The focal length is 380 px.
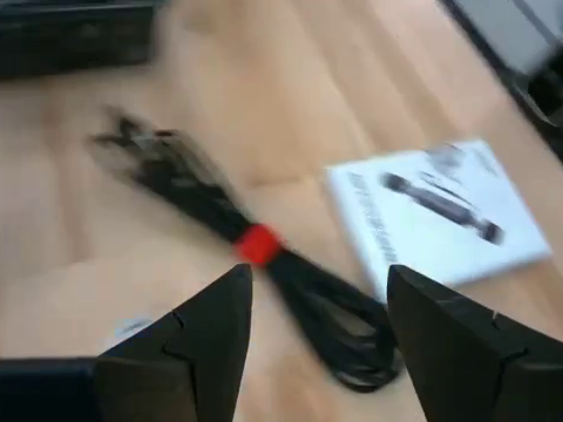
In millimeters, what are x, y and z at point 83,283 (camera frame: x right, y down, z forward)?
(-92, 34, 178)

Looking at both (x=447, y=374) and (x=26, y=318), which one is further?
(x=26, y=318)

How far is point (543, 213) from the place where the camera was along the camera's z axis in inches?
9.73

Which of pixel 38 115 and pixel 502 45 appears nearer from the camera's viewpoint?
pixel 38 115

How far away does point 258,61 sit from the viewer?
0.256 m

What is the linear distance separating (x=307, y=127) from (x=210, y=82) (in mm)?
68

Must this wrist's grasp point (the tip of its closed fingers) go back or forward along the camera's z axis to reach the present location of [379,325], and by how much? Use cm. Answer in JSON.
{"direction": "forward", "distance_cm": 7.3}

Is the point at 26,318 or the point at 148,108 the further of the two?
the point at 148,108

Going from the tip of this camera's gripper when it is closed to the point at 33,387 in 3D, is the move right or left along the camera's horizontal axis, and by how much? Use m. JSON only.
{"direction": "left", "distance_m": 0.035}

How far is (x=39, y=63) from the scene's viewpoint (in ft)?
0.687

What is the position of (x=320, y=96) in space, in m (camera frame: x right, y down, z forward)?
(0.026, -0.076, 0.253)

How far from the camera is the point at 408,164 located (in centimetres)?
22.4

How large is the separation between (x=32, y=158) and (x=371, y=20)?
0.254 meters

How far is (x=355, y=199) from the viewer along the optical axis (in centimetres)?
20.8

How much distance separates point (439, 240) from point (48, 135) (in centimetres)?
21.9

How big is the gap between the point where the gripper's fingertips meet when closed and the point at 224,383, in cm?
4.4

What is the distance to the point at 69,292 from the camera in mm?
175

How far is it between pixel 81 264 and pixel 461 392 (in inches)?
6.73

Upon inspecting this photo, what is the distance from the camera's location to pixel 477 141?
0.792 ft

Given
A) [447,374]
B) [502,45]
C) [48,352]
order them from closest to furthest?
[447,374]
[48,352]
[502,45]

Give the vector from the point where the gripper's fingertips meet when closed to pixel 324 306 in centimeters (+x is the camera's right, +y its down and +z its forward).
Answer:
(0.9, 2.6, 7.2)

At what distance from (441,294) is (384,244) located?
0.388ft

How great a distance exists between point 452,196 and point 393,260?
5.9 cm

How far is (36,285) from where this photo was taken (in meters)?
0.174

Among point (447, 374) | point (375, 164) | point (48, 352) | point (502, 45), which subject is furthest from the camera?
point (502, 45)

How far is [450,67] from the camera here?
0.290 meters

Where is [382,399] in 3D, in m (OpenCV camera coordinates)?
(0.049, 0.091, 0.180)
